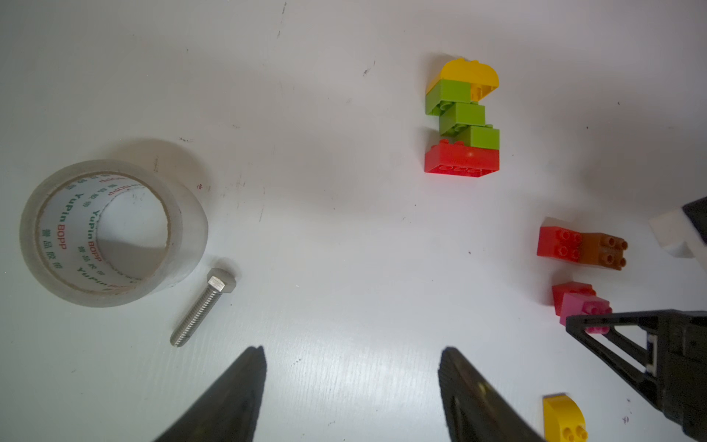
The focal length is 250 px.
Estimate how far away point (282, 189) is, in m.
0.234
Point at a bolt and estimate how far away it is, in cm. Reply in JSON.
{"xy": [219, 280], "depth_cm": 20.1}
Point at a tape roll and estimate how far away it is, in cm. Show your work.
Location: (67, 203)
Edges: (85, 161), (138, 298)
Apparent size = sqrt((138 - 85)**2 + (298 - 161)**2) = 147 px
True size ~ 9.4 cm
Distance = focal length * true size / apparent size = 250 * 9.4 / 147 = 16.0 cm
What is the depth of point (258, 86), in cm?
23.6
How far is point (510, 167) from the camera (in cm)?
28.0
